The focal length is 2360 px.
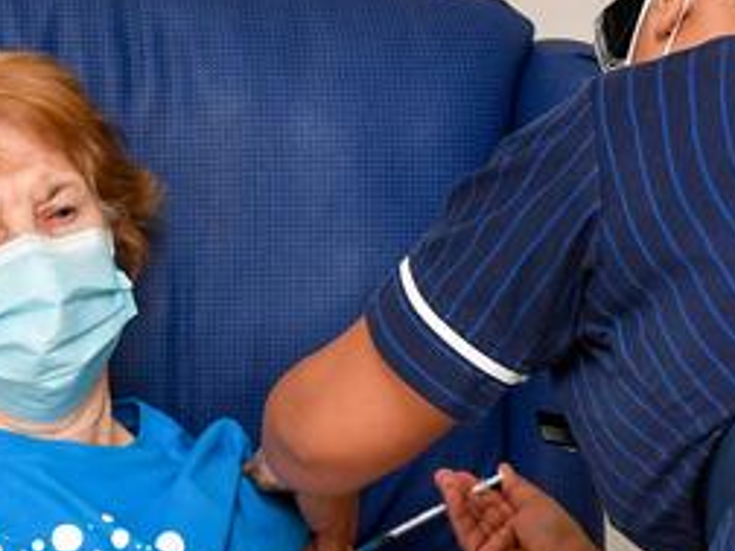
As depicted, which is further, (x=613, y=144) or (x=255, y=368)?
(x=255, y=368)

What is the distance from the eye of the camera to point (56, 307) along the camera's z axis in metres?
1.59

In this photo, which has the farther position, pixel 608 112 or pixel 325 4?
pixel 325 4

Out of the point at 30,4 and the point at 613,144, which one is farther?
the point at 30,4

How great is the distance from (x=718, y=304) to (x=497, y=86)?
0.58 m

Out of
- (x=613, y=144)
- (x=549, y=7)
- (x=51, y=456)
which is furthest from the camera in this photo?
(x=549, y=7)

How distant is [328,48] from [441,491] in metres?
0.36

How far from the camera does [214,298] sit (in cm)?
175

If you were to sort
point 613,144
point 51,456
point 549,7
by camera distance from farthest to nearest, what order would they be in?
1. point 549,7
2. point 51,456
3. point 613,144

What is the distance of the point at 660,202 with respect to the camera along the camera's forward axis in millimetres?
1290

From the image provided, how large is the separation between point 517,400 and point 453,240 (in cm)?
45

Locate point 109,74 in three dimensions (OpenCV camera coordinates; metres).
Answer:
(-0.19, -0.15, 1.78)

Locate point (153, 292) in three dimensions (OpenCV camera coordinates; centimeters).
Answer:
(-16, 1, 175)

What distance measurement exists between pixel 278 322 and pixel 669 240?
525mm

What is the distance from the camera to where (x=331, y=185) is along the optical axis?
1772 millimetres

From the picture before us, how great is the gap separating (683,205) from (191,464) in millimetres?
494

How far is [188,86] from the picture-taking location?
1.78 metres

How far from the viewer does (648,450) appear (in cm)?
133

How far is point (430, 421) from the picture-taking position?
142cm

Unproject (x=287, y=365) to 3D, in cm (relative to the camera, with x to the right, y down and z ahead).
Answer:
(-6, 7, 175)

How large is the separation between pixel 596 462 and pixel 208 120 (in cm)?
51

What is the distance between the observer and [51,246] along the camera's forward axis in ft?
5.30

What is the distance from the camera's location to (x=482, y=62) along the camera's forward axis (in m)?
1.82
